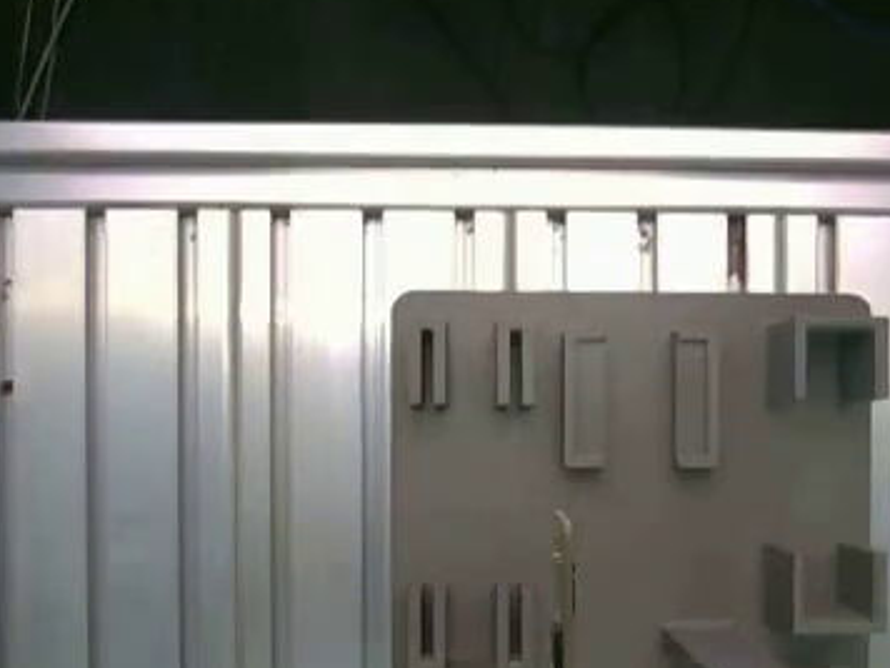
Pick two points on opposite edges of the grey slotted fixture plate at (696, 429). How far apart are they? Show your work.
True span ~ 19.8 cm
Edges: (394, 545), (869, 549)
Span in the image = sqrt((869 - 394)**2 + (549 - 545)**2) = 475 px
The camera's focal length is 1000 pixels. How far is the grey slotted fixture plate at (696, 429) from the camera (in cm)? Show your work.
Depth = focal length * true span / span in the image = 1000 * 19.8 / 475 = 41.7 cm
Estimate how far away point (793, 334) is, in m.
0.390
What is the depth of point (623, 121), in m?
1.247
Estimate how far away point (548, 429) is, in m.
0.425
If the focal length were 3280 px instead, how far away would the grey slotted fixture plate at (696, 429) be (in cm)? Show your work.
Depth = focal length * true span / span in the image = 3280 * 19.8 / 475 = 136.7 cm
